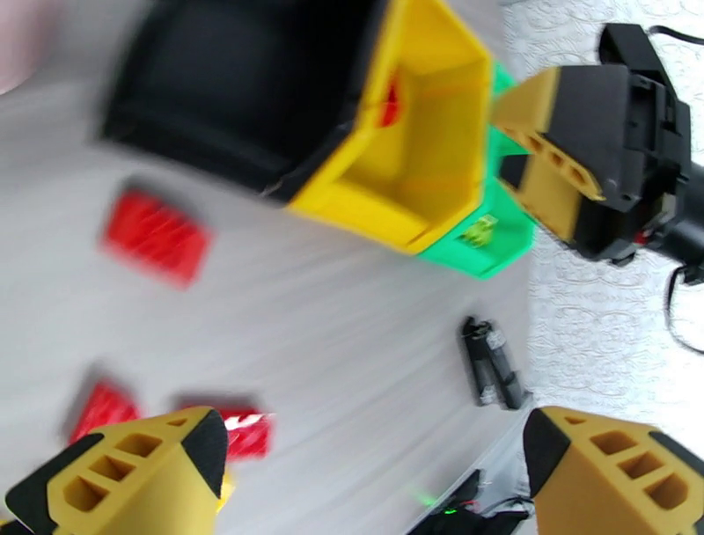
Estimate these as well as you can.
When the black bin at (238, 79) is dragged toward the photo's centre, which side of it trails, right or left? left
Which half of the frame is the worse place to drop a tool that must not touch the part of the black bin at (238, 79), left or right? left
Would a gripper entering from the right border of the photo reach the red lego at (157, 238) sooner than one entering from the left border? no
